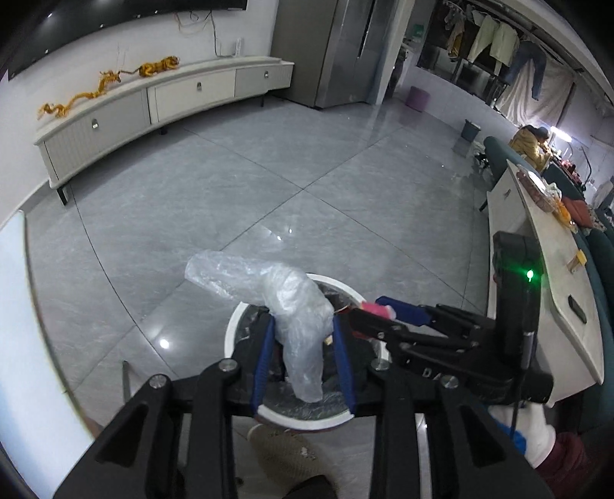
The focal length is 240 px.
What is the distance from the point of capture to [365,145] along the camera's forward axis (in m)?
1.379

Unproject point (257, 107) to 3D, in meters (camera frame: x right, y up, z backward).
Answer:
(-0.358, 1.162, -1.519)

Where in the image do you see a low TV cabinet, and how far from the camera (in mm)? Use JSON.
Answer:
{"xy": [153, 103], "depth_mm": 843}

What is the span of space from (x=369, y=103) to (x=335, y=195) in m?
2.000

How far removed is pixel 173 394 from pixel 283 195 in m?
0.907

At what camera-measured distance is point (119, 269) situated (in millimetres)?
599

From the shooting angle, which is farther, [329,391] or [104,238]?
[104,238]

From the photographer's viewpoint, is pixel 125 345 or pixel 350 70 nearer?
pixel 125 345

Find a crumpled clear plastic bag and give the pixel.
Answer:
(276, 292)

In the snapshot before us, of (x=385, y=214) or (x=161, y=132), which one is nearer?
(x=385, y=214)

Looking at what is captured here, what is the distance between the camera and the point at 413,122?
214.8 cm

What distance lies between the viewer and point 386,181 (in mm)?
1137

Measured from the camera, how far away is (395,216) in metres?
0.968

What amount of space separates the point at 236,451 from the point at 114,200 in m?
1.036

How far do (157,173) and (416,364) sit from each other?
3.865 ft

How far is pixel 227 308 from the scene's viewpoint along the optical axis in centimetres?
60.7

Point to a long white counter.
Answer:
[553,276]

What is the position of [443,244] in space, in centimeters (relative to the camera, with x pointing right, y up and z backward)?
(62.9, 6.2, -92.8)

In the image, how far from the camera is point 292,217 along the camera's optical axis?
851 mm

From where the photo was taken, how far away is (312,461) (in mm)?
357
